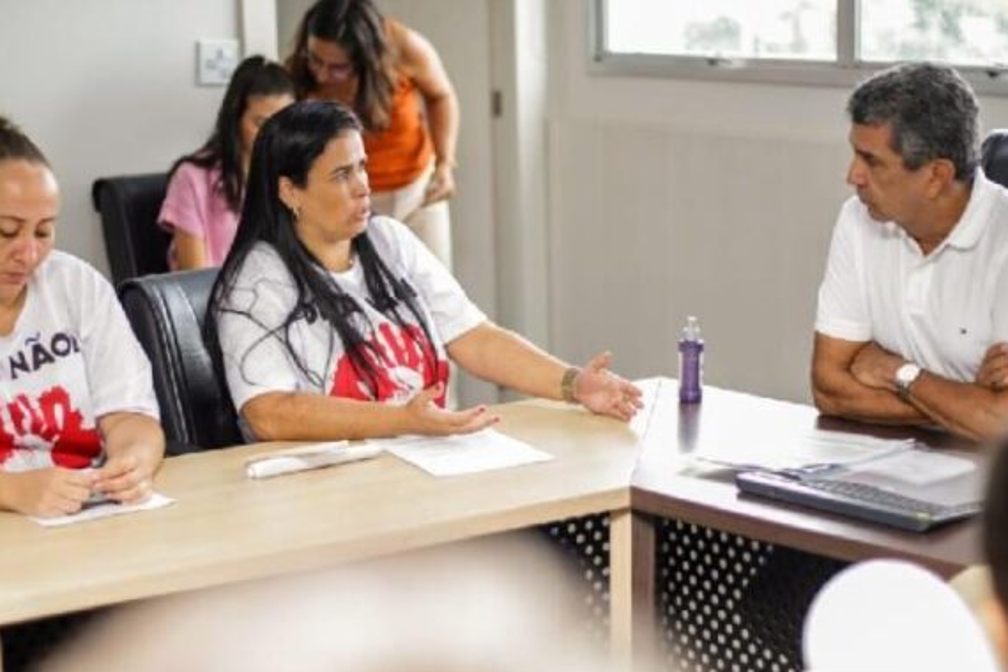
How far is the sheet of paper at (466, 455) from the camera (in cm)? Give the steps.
Edge pixels: (379, 442), (552, 457)
Real size ≈ 25.5 cm
Size in the image = √((552 − 379)² + (457 − 442)²) = 174 px
Focal length ≈ 1940 px
Depth = focal length × real size / size in the image = 1940 × 25.5 / 174 = 284.3 cm
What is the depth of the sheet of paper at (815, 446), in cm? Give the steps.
Edge pixels: (690, 457), (913, 441)
Real size ≈ 32.2 cm
Size in the image = √((913 − 690)² + (457 − 441)²) = 224 px
Depth = focal length × real size / size in the image = 1940 × 32.2 / 224 = 278.9 cm
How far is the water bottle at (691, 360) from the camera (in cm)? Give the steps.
Edge pixels: (691, 315), (691, 405)
Real size ≈ 14.3 cm
Size in the image = 405 − 315 = 90 px
Depth = focal length × real size / size in the image = 1940 × 14.3 / 90 = 308.2 cm
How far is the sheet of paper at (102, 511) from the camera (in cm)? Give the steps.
Edge pixels: (35, 523), (170, 497)
Real size ≈ 18.2 cm
Size in the image = √((170 − 35)² + (523 − 497)²) = 137 px
Depth = focal length × real size / size in the image = 1940 × 18.2 / 137 = 257.7 cm
